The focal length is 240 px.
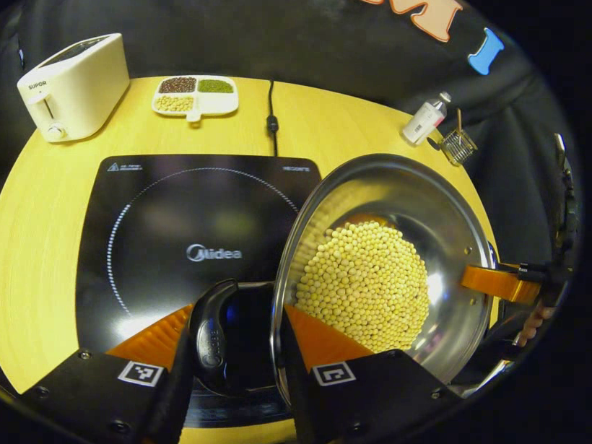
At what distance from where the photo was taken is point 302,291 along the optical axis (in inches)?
7.07

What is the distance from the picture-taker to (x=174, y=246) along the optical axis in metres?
0.181

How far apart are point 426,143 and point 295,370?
0.685 meters

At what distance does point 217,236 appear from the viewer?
20.1 centimetres

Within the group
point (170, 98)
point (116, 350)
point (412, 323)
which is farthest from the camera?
point (170, 98)

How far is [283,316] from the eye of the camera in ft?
0.394

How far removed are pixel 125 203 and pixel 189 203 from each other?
0.066m

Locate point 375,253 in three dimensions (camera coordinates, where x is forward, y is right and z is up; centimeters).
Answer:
(21.8, 8.0, -3.5)

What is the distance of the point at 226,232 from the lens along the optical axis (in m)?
0.205

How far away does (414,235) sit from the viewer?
0.240 m

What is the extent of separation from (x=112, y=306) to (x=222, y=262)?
11.1 centimetres

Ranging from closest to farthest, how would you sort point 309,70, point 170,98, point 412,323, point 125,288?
point 125,288
point 412,323
point 170,98
point 309,70

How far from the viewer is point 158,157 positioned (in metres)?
0.211

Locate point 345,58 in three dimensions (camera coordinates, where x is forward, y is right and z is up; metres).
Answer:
(0.396, 0.146, 0.415)

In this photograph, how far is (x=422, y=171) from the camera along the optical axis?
19.5 centimetres

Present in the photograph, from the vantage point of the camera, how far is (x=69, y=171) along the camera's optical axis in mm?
192

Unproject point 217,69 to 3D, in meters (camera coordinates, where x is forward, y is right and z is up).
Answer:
(0.374, -0.145, 0.374)

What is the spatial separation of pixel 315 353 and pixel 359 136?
1.476 ft

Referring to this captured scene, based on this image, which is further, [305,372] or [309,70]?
[309,70]

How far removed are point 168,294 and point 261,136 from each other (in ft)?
0.953

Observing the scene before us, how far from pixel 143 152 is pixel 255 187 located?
0.176m

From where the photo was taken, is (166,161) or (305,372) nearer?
(305,372)

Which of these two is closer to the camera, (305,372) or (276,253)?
(305,372)
